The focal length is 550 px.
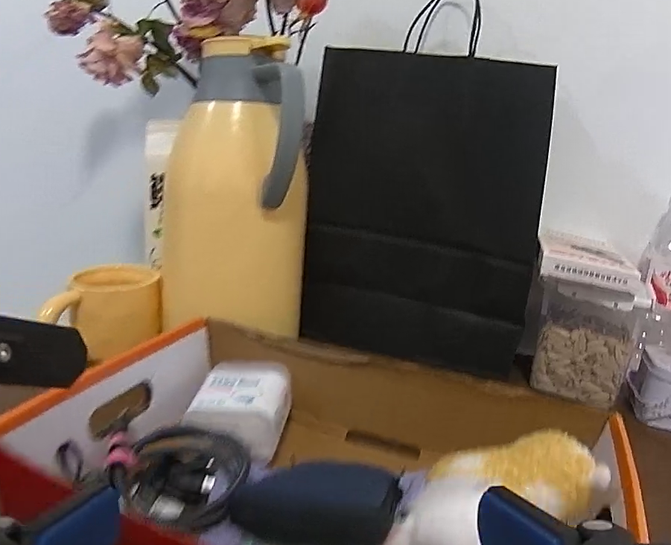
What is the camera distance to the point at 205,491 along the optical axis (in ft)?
0.994

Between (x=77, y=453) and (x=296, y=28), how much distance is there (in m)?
0.385

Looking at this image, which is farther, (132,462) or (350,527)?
(132,462)

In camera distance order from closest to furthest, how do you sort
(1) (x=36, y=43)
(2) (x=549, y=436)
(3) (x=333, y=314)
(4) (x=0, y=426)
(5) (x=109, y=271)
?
1. (4) (x=0, y=426)
2. (2) (x=549, y=436)
3. (5) (x=109, y=271)
4. (3) (x=333, y=314)
5. (1) (x=36, y=43)

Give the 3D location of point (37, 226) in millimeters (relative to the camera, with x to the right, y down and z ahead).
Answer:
(-545, -101, 921)

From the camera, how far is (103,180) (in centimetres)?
84.6

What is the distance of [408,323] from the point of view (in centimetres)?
58.5

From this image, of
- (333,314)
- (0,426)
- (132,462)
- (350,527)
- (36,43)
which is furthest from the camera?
(36,43)

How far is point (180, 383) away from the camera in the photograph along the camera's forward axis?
0.411 meters

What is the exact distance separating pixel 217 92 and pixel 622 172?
0.450 meters

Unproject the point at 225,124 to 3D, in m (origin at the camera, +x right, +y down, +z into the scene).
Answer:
(-0.095, -0.133, 0.474)

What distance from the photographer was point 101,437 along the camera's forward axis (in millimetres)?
327

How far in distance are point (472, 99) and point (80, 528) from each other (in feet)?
1.709

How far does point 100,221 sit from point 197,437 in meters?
0.635

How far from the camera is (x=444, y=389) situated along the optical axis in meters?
0.382

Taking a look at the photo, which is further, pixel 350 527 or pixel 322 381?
pixel 322 381

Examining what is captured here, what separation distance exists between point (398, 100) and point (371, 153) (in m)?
0.064

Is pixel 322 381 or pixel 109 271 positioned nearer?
pixel 322 381

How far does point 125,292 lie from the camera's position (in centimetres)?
49.8

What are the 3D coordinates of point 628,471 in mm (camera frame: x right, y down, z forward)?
(167, 105, 266)

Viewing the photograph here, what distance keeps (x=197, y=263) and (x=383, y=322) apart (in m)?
0.214

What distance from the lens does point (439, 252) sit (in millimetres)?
564

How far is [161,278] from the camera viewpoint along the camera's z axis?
1.754 feet
